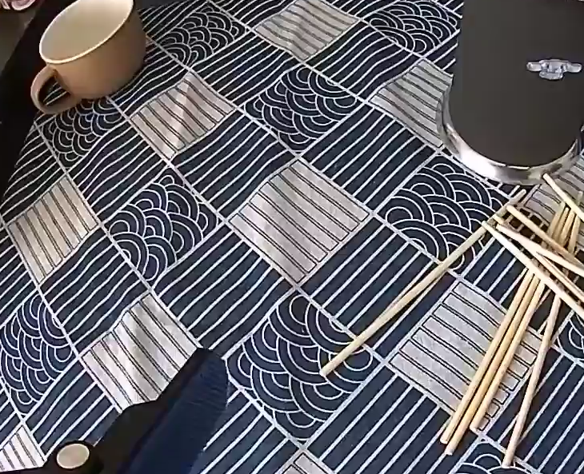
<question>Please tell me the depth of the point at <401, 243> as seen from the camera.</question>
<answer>Its depth is about 32.1 cm.</answer>
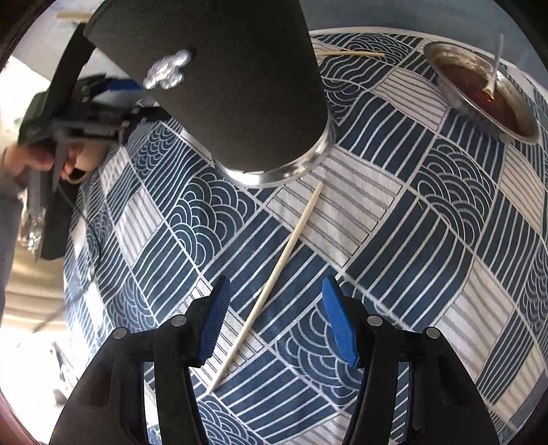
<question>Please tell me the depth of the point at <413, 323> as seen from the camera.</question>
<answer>Its depth is about 10.4 cm.</answer>
